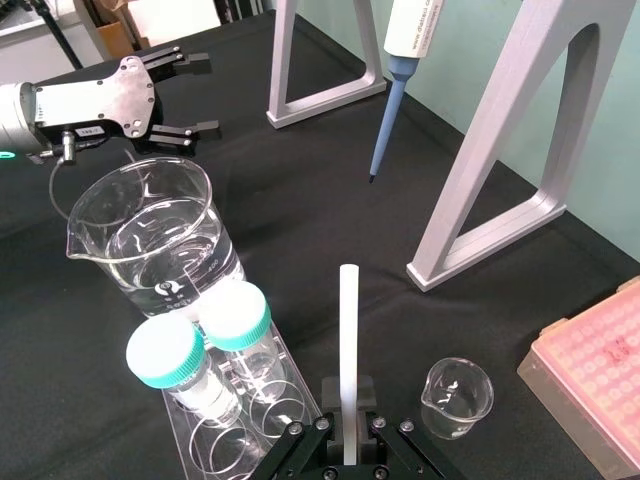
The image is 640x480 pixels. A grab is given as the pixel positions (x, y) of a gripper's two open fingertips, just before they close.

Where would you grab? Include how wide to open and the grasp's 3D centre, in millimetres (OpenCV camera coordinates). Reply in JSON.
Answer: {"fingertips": [[410, 375], [496, 433]], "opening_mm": 61, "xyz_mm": [83, 102, 254]}

